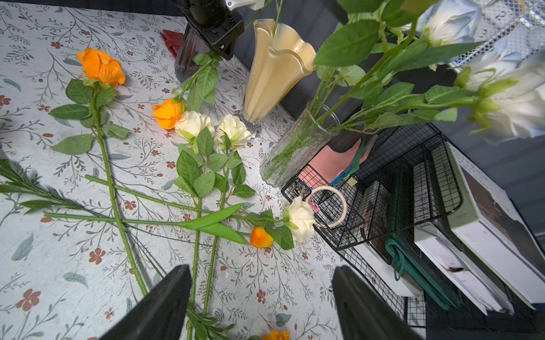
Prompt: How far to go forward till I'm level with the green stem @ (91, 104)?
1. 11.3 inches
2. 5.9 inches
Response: 1

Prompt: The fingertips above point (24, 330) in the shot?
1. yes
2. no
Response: 1

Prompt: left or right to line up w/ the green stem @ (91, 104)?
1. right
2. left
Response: 2

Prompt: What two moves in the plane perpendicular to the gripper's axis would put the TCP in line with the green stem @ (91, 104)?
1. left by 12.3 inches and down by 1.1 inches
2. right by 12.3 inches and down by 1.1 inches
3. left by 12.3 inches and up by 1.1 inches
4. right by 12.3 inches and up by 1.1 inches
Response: 3

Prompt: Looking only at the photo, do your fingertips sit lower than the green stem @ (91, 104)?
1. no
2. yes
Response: 2

